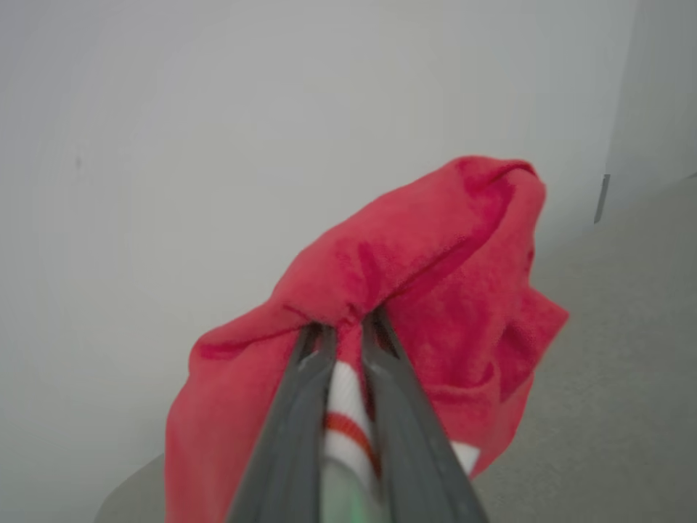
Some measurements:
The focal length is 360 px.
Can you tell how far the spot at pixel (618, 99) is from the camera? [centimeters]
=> 54.5
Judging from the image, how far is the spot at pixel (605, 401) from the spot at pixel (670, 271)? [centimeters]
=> 22.9
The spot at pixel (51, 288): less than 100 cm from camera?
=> yes
